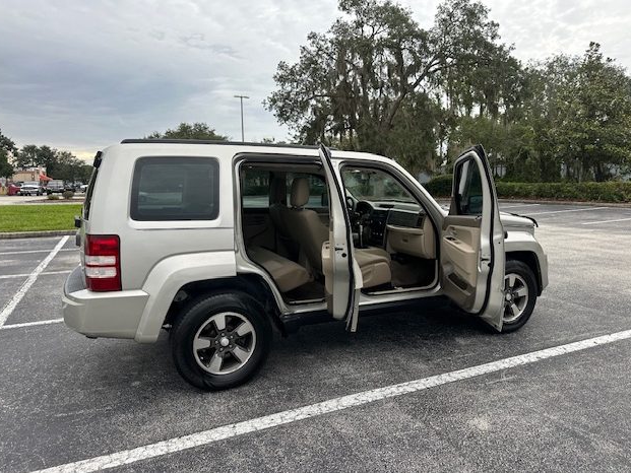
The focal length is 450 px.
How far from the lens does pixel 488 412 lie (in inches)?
109

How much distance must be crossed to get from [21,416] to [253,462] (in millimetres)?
1585

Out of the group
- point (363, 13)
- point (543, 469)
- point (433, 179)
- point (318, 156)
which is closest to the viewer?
point (543, 469)

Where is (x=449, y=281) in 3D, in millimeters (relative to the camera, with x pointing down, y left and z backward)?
(387, -1149, -3837)

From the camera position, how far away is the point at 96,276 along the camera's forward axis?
2807 millimetres

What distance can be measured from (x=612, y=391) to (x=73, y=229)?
40.6 feet

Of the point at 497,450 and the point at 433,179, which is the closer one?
the point at 497,450

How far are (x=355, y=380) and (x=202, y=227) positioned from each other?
154 centimetres

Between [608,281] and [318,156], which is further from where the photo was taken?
[608,281]

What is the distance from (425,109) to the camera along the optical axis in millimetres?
25803

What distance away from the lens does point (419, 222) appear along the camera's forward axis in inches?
162

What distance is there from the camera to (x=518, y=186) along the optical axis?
23.6 meters

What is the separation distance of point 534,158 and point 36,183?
48.9 metres

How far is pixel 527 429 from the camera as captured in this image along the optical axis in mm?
2589

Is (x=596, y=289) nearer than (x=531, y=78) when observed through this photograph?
Yes

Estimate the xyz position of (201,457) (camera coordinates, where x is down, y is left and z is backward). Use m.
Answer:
(1.18, 0.61, -2.38)

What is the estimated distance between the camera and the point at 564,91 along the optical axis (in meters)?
22.9

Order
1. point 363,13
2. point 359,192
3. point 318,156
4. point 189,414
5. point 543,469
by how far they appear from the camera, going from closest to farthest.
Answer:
point 543,469 < point 189,414 < point 318,156 < point 359,192 < point 363,13

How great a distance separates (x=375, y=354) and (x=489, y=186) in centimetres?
161

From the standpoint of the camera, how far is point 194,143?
3.15m

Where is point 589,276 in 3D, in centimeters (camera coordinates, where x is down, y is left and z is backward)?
(56, -386, -632)

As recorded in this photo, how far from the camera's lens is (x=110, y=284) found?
2.83 metres

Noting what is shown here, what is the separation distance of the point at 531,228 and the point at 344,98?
2264 centimetres
